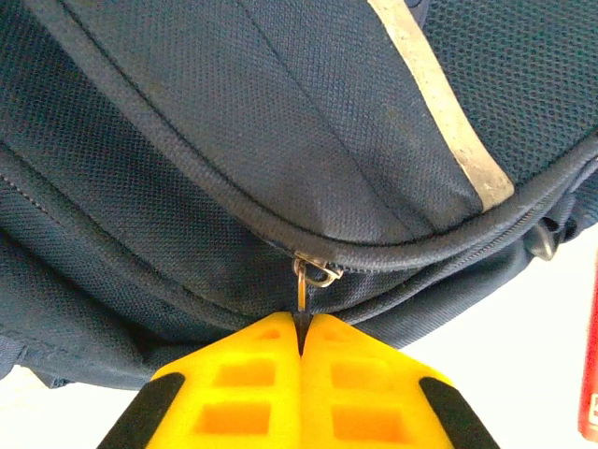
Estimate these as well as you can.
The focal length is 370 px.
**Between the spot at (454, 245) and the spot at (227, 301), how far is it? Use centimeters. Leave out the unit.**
6.1

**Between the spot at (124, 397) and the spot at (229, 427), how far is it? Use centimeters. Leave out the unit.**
13.7

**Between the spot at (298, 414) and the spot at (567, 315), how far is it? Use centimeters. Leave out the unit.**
32.4

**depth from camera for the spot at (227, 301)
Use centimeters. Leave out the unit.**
10.0

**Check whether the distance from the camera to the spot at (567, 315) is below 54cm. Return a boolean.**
True

